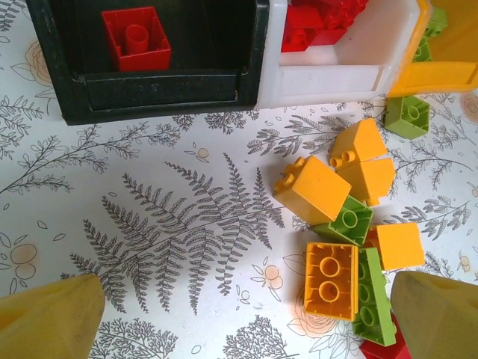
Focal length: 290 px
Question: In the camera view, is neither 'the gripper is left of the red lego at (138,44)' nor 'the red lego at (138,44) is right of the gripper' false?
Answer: no

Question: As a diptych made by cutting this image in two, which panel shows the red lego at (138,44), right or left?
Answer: left

